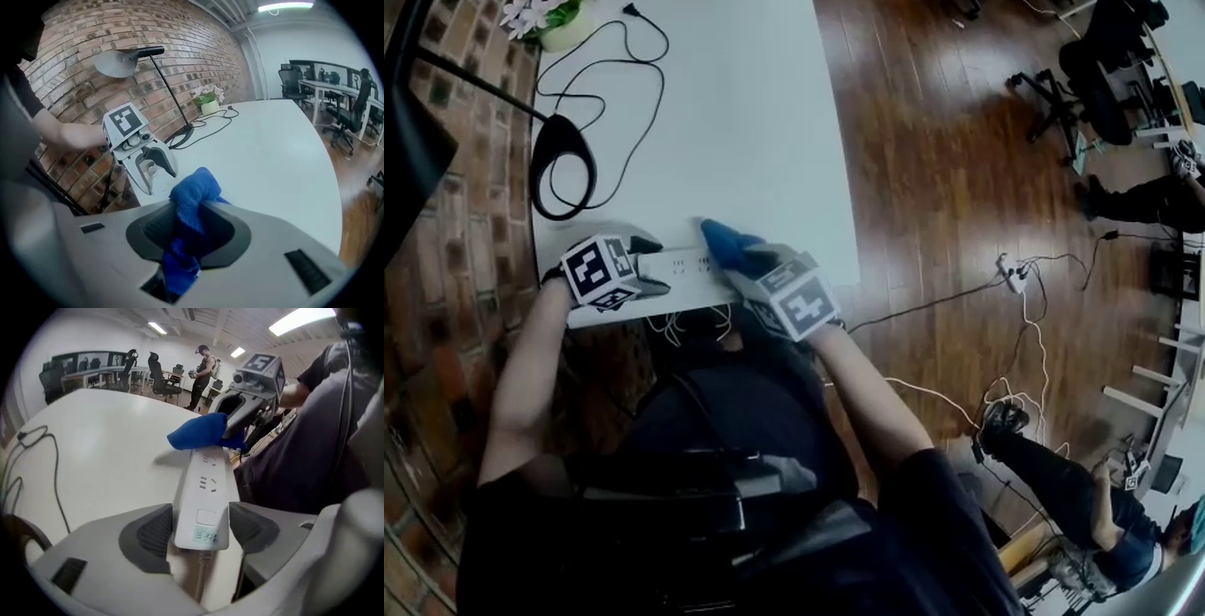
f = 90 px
Can you tell how far the power strip located at (207, 482) is from the camera?
[A] 336 mm
[B] 613 mm
[C] 185 mm
[D] 101 mm
[D]
am i right that pixel (130, 452) is further from camera than pixel (130, 421)
[A] Yes
[B] No
[B]
How far is pixel (199, 513) from where the picture was taken?
[A] 172 mm
[B] 79 mm
[B]
Find the depth of pixel (179, 483).
[A] 225 mm
[B] 77 mm
[C] 132 mm
[D] 45 mm
[C]
Is pixel (170, 469) less than 100 mm from the camera?
[A] No
[B] Yes
[A]
how far away is pixel (147, 474) from the camera in this shot
[A] 121 mm
[B] 264 mm
[A]
Depth of pixel (183, 538) from the viewer?
[A] 34 mm
[B] 106 mm
[C] 60 mm
[D] 20 mm
[C]
